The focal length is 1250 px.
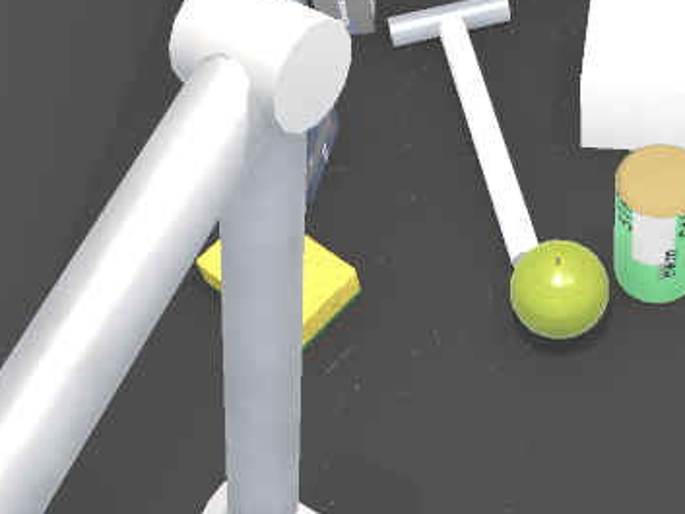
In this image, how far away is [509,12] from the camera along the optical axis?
1.125 m

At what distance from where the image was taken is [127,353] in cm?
50.0

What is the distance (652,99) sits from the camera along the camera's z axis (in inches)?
38.48

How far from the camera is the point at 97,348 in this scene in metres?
0.490

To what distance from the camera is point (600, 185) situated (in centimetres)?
102.1

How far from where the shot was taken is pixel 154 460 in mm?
952
